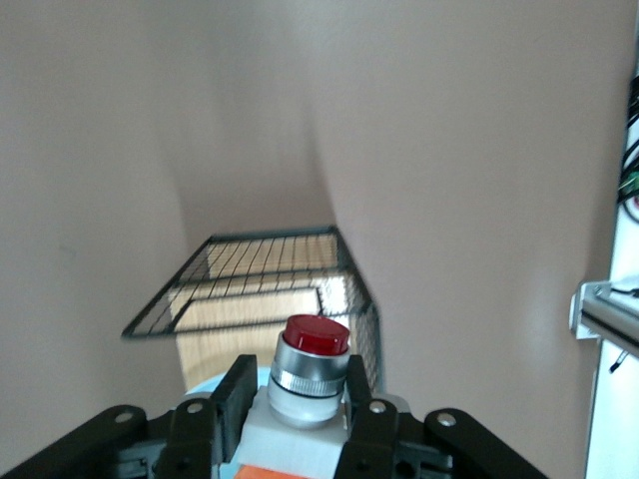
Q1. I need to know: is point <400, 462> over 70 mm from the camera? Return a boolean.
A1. True

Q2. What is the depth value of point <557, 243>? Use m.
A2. 0.497 m

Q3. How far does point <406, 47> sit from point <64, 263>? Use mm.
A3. 477 mm

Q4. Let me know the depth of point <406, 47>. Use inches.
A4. 17.0 in

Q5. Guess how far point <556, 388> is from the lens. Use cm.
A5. 55.0 cm

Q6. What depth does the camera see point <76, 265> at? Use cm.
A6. 46.7 cm

